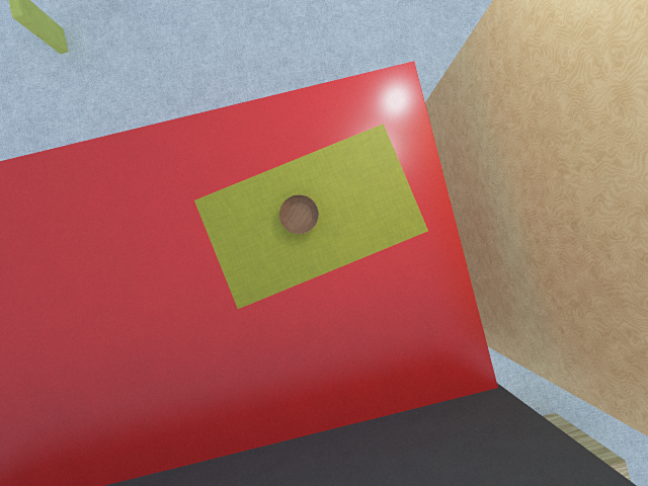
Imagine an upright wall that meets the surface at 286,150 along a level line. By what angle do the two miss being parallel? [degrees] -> 90
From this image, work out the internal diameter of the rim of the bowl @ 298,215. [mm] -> 95
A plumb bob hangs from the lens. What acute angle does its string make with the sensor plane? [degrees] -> 88
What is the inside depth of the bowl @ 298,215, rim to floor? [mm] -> 22
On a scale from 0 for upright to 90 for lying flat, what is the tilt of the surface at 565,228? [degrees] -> 0
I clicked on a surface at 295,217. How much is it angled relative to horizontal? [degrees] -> 0
